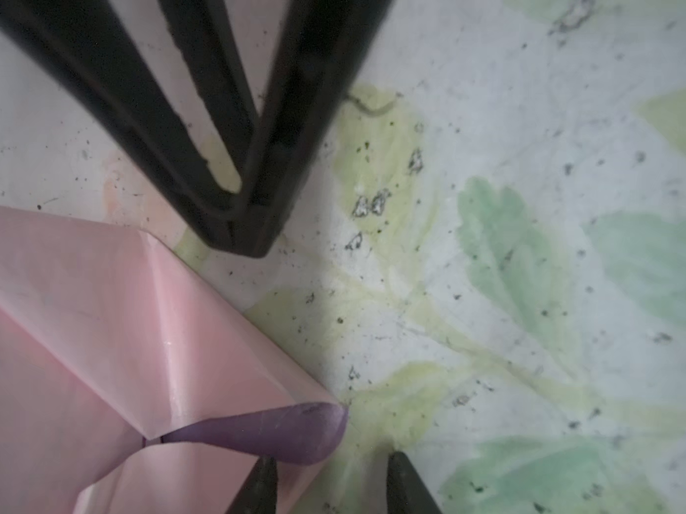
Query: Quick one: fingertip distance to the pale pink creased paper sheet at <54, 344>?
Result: 84 mm
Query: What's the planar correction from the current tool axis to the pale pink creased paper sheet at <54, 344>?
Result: 76 mm left; 33 mm up
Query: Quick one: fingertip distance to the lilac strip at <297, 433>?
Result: 17 mm
